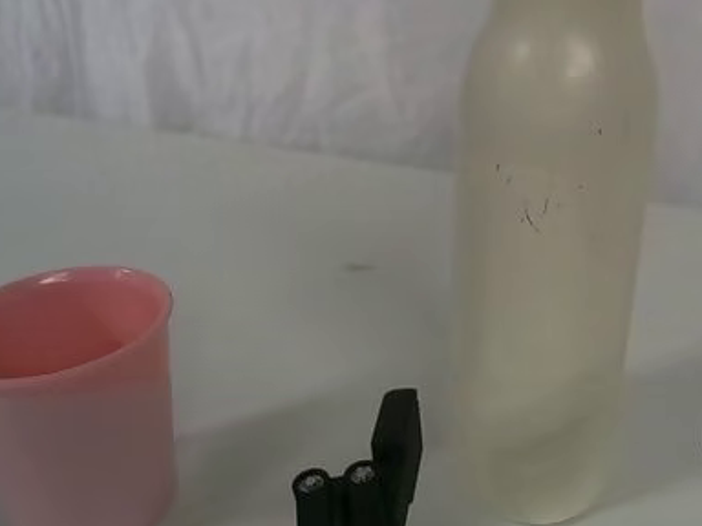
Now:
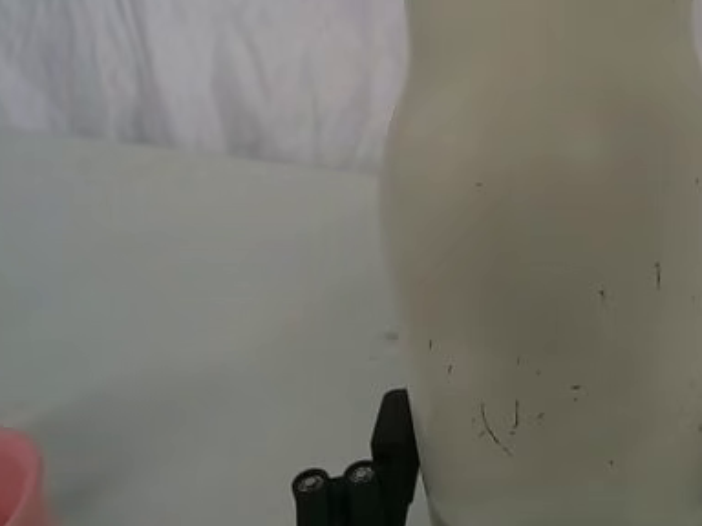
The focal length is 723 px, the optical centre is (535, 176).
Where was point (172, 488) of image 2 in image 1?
[191, 364]
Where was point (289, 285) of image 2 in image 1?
[253, 232]
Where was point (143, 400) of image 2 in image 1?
hidden
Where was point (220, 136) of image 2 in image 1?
[147, 117]
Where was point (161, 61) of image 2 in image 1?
[94, 42]
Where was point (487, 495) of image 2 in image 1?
[523, 253]
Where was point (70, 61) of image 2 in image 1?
out of view
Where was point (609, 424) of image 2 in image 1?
[595, 205]
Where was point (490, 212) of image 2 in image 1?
[552, 80]
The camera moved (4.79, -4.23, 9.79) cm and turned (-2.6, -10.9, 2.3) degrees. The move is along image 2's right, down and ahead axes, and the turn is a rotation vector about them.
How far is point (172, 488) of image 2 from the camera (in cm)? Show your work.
Same point in image 1: (191, 364)
Lens distortion: small
Corrected for the turn = (191, 364) rotated by (2.6, 10.9, -2.3) degrees = (356, 328)
Parallax in x = 356 - 172 = 184 px
Pixels from centre = 356 - 535 = -179 px
Depth = (focal length × move right - pixels from centre × move ahead) / parallax = (723 × 4.79 - (-179) × 9.79) / 184 = (3463.17 - (-1752.41)) / 184 = 5215.58 / 184 = 28.3 cm
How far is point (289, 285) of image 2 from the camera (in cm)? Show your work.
Same point in image 1: (253, 232)
Lens distortion: small
Corrected for the turn = (253, 232) rotated by (2.6, 10.9, -2.3) degrees = (404, 205)
Parallax in x = 404 - 289 = 115 px
Pixels from centre = 404 - 535 = -131 px
Depth = (focal length × move right - pixels from centre × move ahead) / parallax = (723 × 4.79 - (-131) × 9.79) / 115 = (3463.17 - (-1282.49)) / 115 = 4745.66 / 115 = 41.3 cm
